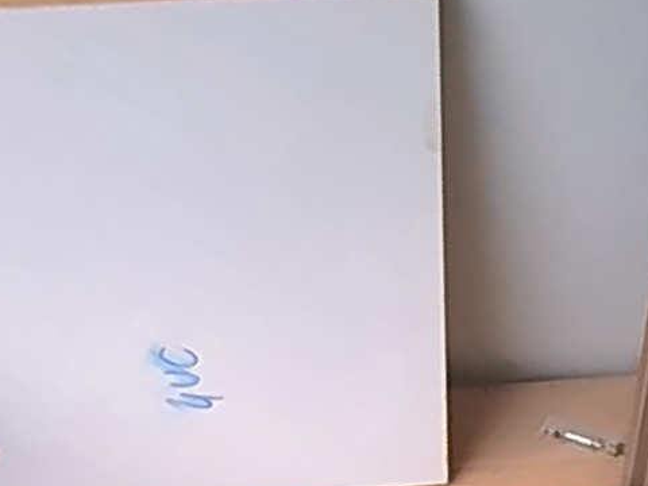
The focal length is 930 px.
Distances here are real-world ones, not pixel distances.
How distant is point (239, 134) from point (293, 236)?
0.08 meters

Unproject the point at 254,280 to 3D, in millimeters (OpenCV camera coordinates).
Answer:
(-52, 30, 724)

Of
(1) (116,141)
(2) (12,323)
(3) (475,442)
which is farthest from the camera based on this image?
(3) (475,442)

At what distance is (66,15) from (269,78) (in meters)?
0.13

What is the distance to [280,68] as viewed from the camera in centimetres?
66.4

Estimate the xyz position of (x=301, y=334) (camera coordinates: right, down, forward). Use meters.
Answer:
(-0.017, 0.073, 0.747)

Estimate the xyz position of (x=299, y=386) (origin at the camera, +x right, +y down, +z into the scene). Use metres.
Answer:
(-0.021, 0.120, 0.771)

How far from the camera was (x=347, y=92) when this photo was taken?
26.07 inches

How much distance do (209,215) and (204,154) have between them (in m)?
0.05

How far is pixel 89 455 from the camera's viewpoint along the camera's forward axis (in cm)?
84.1

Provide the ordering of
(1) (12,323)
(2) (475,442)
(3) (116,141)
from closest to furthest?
(3) (116,141) → (1) (12,323) → (2) (475,442)

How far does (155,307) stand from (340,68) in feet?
0.79

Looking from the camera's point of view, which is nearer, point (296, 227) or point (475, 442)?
point (296, 227)

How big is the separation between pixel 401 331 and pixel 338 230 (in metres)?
0.10

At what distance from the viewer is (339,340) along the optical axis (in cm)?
74.6

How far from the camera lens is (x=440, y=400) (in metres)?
0.78

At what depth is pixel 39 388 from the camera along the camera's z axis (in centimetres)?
80.5

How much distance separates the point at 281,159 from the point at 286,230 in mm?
54

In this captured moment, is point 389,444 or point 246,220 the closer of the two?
point 246,220

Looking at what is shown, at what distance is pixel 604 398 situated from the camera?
2.982ft

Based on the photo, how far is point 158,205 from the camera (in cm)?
71.6

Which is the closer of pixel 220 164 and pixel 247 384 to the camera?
pixel 220 164

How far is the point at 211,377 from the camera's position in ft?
2.54
